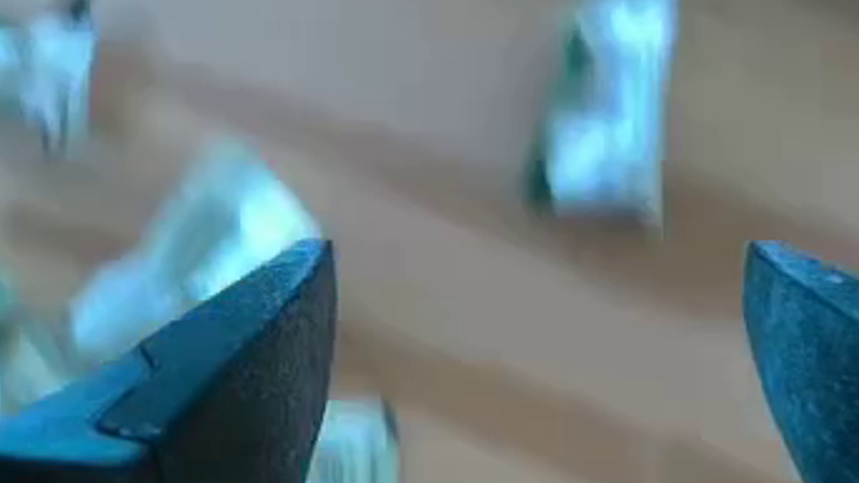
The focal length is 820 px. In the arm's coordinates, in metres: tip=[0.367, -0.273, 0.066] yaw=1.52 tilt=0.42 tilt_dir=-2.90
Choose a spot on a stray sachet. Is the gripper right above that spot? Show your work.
Stray sachet: at (597, 156)
Going straight down, the gripper lands at: (560, 231)
Error right in the image ≈ 0.007 m
Error up in the image ≈ 0.016 m
Image right, in the arm's axes = (cos(yaw), sin(yaw)) = (cos(1.52), sin(1.52)) = (0.051, 0.999)
Image up, in the arm's axes = (-sin(yaw), cos(yaw)) = (-0.999, 0.051)
Move = error right * image right + error up * image up = 0.007 * (0.051, 0.999) + 0.016 * (-0.999, 0.051) = (-0.016, 0.008) m
New position = tip + move = (0.367, -0.273) + (-0.016, 0.008) = (0.351, -0.265) m
Distance to move = sqrt((-0.016)^2 + 0.008^2) = 0.018 m
Lined up (within 0.02 m)? 0.018 < 0.02, so yes
